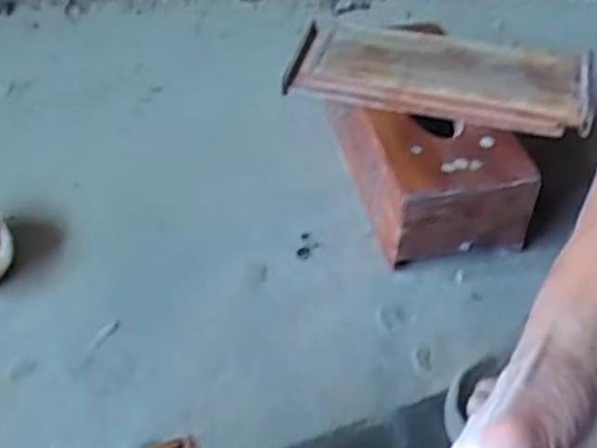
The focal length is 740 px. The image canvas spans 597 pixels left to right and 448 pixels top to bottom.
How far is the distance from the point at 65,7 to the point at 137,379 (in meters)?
0.613

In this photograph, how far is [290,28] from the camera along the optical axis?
0.985m

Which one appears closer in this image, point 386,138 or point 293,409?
point 293,409

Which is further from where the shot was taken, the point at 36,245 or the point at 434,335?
the point at 36,245

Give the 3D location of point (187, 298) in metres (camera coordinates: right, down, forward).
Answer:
(-0.098, 0.065, 0.647)

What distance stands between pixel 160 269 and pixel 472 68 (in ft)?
1.129

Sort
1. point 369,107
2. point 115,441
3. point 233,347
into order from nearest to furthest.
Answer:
point 115,441 < point 233,347 < point 369,107

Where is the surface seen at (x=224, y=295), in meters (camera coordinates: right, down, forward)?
(-0.065, 0.063, 0.645)

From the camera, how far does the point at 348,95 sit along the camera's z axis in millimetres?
689

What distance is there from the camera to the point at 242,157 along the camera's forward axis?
738 millimetres

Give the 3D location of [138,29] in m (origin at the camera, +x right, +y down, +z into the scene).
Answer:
(-0.213, -0.259, 0.972)

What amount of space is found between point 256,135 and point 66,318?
25.9cm

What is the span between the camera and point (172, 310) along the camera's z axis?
636mm

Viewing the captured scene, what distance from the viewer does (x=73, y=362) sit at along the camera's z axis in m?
0.600

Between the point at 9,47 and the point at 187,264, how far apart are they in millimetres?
428

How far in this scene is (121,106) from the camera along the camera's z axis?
2.805ft

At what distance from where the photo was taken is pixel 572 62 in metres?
0.695

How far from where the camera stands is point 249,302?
0.639 meters

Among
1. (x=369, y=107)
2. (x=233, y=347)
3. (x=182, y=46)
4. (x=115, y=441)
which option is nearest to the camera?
(x=115, y=441)

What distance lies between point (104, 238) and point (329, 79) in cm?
26.2

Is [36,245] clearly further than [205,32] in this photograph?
No

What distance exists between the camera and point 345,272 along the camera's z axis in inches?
26.15

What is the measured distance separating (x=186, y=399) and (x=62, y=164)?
1.094 feet
